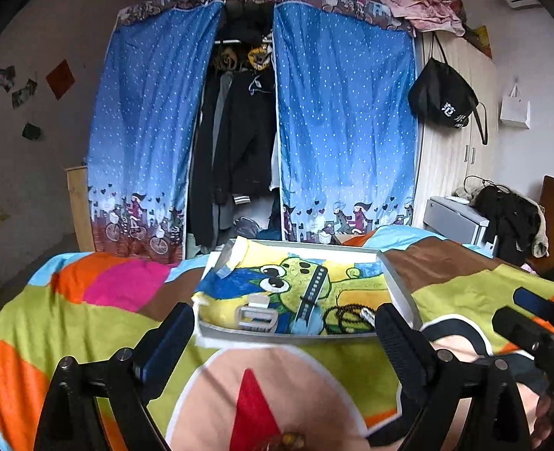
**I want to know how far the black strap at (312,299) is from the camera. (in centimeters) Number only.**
29.2

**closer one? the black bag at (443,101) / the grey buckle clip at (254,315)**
grey buckle clip

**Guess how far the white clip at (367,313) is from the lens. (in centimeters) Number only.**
33.2

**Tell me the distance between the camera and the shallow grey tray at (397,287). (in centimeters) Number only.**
40.3

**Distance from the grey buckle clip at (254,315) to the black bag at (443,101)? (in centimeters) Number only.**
110.1

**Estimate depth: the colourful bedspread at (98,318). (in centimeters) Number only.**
32.3

